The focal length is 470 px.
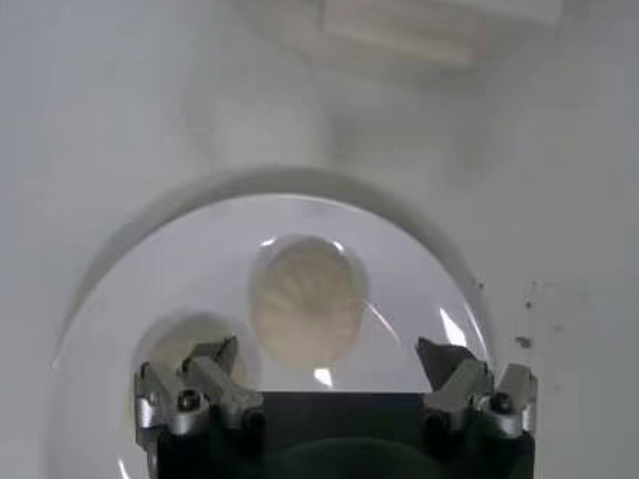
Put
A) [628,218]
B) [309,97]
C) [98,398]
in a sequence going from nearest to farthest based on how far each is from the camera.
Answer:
[98,398], [309,97], [628,218]

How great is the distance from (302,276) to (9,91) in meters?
0.246

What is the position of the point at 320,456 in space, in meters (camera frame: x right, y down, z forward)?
(0.000, 0.061, 0.133)

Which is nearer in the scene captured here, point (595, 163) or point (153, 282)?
point (153, 282)

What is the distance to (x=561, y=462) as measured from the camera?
0.381 meters

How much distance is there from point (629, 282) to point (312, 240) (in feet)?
0.888

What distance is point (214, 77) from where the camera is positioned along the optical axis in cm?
34.8

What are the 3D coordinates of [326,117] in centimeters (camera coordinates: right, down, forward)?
(0.5, -9.3, 36.0)

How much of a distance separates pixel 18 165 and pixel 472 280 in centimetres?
34.7

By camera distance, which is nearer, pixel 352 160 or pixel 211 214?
pixel 211 214

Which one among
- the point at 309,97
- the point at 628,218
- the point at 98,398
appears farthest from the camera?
the point at 628,218

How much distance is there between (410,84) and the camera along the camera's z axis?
372mm

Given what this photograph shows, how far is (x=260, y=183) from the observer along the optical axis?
35.0 centimetres

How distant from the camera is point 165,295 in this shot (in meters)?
0.325

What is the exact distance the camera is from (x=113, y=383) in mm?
319

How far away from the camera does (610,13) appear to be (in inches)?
15.91

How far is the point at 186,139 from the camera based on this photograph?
0.343 metres

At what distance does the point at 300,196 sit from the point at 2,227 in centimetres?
20.9

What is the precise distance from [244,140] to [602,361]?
337 mm

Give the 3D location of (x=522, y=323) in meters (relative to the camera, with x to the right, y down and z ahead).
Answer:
(0.162, 0.067, 0.381)

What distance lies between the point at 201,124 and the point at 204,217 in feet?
0.243

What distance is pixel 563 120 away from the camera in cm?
39.2

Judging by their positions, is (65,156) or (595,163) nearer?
(65,156)
